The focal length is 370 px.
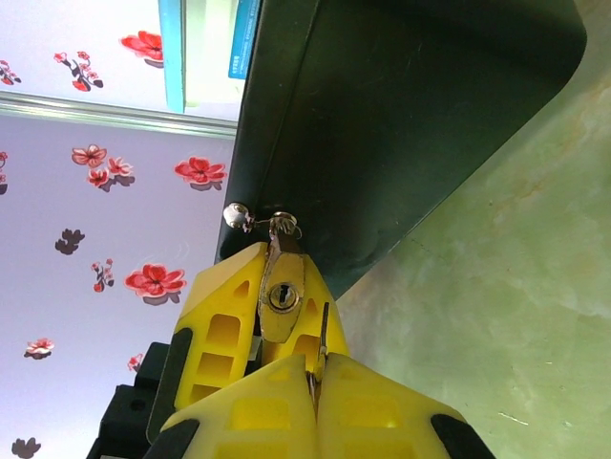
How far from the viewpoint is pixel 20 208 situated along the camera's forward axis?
2.469ft

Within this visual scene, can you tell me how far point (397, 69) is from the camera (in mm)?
109

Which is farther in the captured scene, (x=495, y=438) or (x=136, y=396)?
(x=495, y=438)

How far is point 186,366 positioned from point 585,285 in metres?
0.149

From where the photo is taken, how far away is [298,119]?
0.418 ft

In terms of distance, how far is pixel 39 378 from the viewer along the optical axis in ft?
2.203

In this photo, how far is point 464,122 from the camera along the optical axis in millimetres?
125

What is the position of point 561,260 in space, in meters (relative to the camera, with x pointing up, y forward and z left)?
(-0.012, 0.151, -0.104)

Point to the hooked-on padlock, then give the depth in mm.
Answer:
(279,298), 116 mm

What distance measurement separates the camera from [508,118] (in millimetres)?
122

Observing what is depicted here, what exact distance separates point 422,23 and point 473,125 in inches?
1.71

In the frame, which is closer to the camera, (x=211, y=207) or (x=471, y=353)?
(x=471, y=353)

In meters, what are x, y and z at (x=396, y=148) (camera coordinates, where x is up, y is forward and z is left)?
(0.030, 0.137, -0.033)

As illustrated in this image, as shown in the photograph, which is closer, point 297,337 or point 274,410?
point 274,410

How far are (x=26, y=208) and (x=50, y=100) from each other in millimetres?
246

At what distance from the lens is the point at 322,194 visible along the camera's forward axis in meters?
0.161

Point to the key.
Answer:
(323,333)

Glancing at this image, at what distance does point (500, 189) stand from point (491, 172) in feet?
0.039

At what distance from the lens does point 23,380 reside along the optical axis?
665 mm
